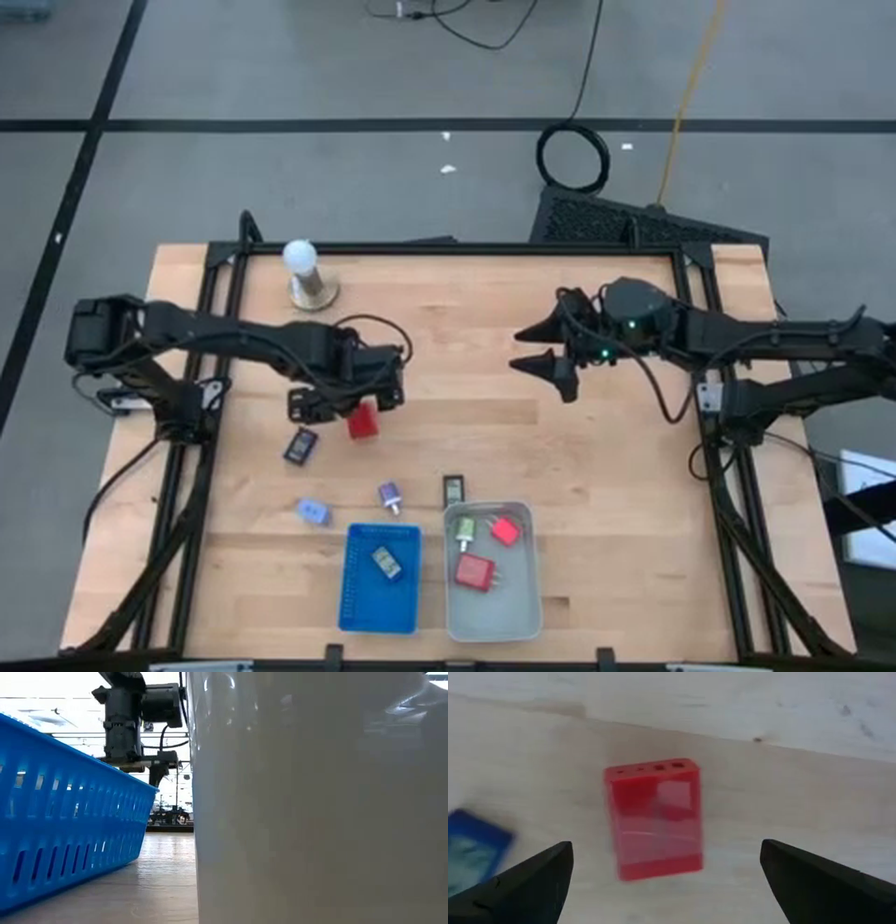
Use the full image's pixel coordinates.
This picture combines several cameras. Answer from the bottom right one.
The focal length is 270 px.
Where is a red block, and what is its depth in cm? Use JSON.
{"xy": [655, 820], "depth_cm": 12.5}
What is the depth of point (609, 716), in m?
0.13
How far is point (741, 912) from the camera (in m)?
0.19
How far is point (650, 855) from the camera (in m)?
0.13
